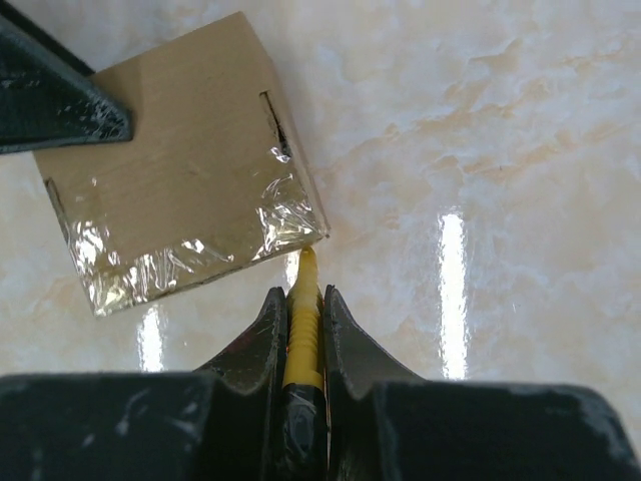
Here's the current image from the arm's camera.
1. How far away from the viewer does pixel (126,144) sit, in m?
Roughly 0.170m from the viewpoint.
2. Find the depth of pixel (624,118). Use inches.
Around 8.2in.
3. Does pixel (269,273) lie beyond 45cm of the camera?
No
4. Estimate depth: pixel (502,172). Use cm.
Roughly 21.6cm.
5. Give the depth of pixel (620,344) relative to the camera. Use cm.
21.5cm from the camera.
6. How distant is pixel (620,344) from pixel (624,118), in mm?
Looks like 123mm.
